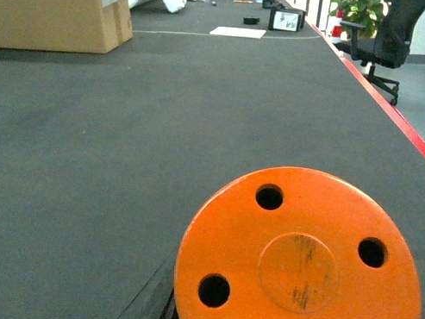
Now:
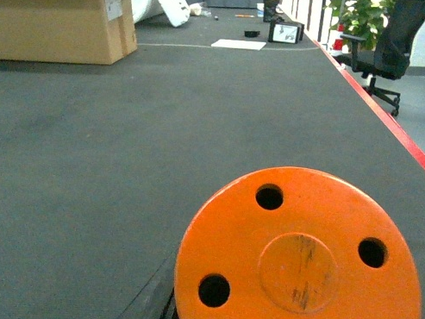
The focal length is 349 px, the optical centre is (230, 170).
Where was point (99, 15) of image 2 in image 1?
[93, 1]
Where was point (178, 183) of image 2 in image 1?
[180, 185]
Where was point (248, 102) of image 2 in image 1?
[250, 95]
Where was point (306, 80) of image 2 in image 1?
[309, 72]
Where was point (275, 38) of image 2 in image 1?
[275, 26]
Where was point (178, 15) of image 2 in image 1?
[174, 0]
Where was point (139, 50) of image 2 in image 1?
[135, 38]
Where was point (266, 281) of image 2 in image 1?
moved
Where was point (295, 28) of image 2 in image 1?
[296, 15]
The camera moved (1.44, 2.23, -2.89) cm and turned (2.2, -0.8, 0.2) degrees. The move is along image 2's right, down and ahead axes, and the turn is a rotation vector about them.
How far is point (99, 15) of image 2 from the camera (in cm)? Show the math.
Match in image 1: (93, 1)
Lens distortion: small
With the camera's turn undone = (93, 1) rotated by (-2.2, 0.8, -0.2) degrees = (100, 19)
Parallax in y = 19 - 15 = 4 px, too small to triangulate
Estimated depth ≈ 107.1 cm
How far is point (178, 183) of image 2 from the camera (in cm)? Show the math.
Match in image 1: (180, 185)
Lens distortion: small
With the camera's turn undone = (180, 185) rotated by (-2.2, 0.8, -0.2) degrees = (185, 199)
Parallax in y = 199 - 183 = 16 px
Pixels from centre = 199 - 170 = 29 px
Depth = (focal length * move down - pixels from centre * move ahead) / parallax = (349 * 2.23 - 29 * (-2.89)) / 16 = (778.27 - (-83.81)) / 16 = 862.08 / 16 = 53.9 cm
